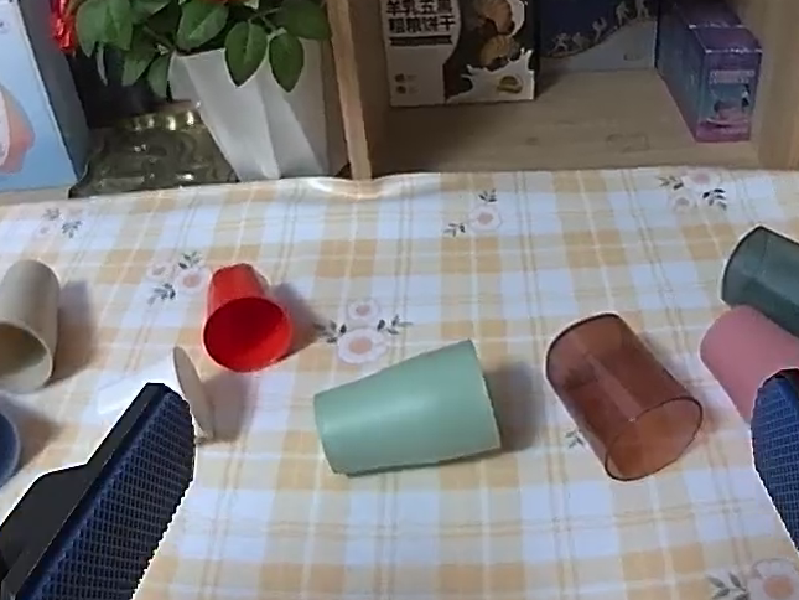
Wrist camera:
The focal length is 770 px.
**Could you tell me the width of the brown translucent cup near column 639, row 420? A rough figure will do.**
about 6 cm

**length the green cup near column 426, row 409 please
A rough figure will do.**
about 10 cm

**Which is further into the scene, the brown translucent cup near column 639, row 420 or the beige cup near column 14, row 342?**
the beige cup

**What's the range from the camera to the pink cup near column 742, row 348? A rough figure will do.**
about 47 cm

